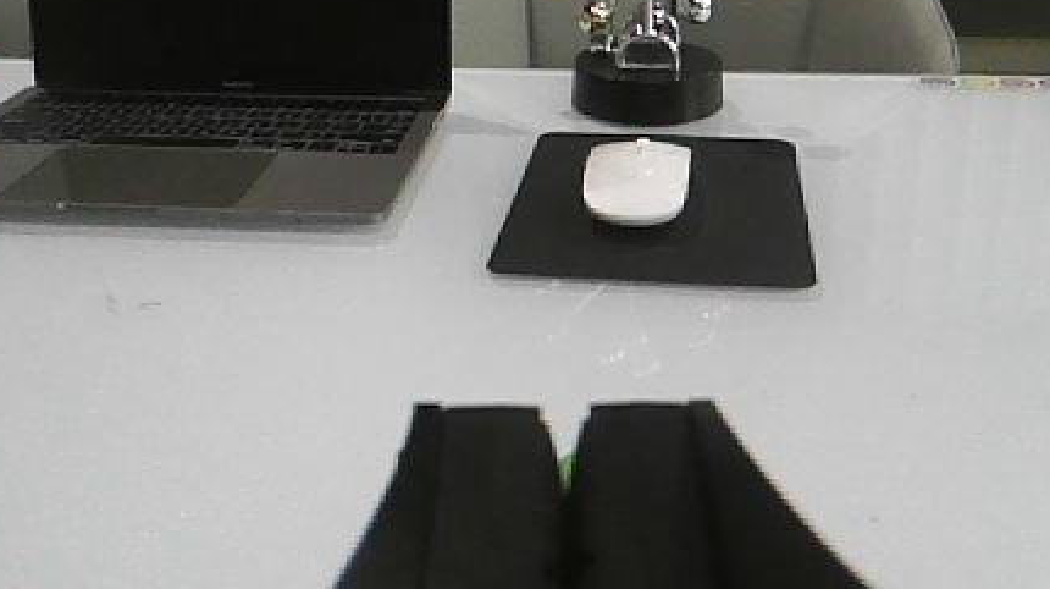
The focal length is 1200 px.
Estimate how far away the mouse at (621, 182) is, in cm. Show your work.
True size ≈ 5.7 cm
Opposite edges: (584, 182), (689, 182)
Size in the image = 689 - 584 = 105 px
Depth = focal length × true size / size in the image = 1200 × 5.7 / 105 = 65.1 cm
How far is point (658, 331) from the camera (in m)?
0.55
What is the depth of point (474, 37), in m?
0.99
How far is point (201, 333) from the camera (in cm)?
55.1
